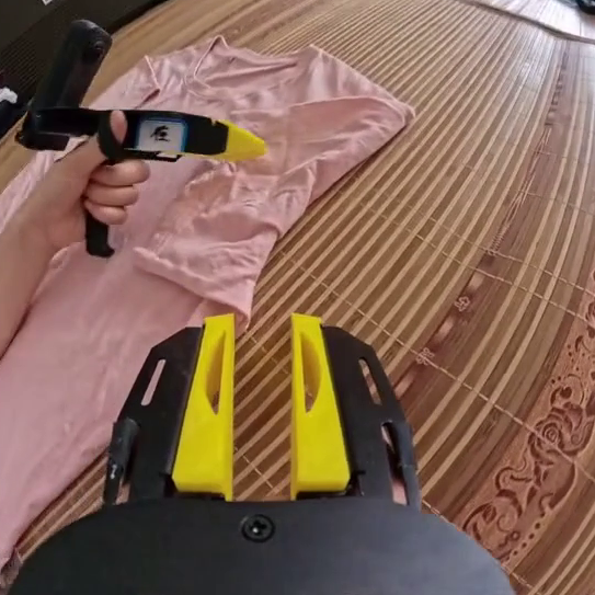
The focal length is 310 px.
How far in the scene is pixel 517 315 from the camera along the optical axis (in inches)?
6.92

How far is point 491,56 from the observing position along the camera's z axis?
28.7 centimetres

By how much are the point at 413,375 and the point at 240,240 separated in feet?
0.55

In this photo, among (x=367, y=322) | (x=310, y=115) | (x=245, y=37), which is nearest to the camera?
(x=367, y=322)

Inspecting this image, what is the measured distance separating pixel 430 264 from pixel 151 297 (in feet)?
0.75

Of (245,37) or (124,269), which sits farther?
(245,37)

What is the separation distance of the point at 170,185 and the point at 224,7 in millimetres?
612

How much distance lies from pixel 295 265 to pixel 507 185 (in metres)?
0.19

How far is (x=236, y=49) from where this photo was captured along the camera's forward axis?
39.2 centimetres

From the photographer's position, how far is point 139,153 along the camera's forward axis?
0.20 meters

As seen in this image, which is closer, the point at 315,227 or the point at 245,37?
the point at 315,227

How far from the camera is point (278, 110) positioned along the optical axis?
30.1cm

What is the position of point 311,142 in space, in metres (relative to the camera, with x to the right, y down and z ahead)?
(0.016, -0.146, 0.273)

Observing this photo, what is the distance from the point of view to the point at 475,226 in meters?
0.21

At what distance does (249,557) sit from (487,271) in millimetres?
217

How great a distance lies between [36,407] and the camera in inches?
9.42

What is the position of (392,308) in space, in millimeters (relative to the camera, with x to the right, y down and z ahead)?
(65, 7, 205)

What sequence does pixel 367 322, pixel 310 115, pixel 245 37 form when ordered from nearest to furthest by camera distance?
pixel 367 322 → pixel 310 115 → pixel 245 37

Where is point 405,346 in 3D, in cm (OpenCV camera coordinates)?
(7.0, 3.2, 19.2)

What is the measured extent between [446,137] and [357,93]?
109 mm

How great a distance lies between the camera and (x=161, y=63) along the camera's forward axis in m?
0.44

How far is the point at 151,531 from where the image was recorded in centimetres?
4.1
